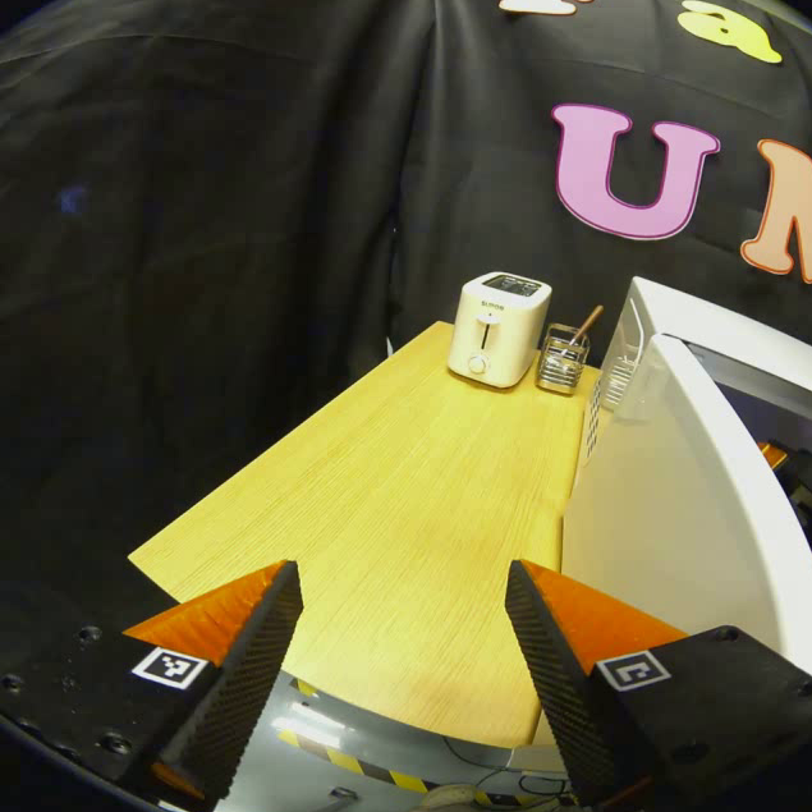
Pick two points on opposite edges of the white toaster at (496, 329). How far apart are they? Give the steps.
Real span ≈ 12.7 cm
Endpoints: (456, 319), (536, 340)
Span in pixels = √((536 - 456)² + (340 - 319)²) = 83 px
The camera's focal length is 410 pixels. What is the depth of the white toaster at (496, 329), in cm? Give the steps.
Distance from the camera = focal length · real span / span in pixels = 410 · 12.7 / 83 = 62.7 cm
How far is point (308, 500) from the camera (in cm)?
38.2
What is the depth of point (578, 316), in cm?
76.3
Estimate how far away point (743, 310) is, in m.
0.565
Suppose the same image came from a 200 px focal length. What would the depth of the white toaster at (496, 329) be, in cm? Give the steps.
Distance from the camera = focal length · real span / span in pixels = 200 · 12.7 / 83 = 30.6 cm
